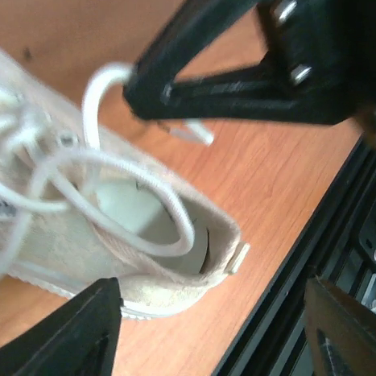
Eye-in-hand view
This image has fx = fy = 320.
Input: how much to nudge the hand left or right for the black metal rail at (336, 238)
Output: 4.8 inches right
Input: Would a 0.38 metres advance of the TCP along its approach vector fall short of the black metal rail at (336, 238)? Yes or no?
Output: No
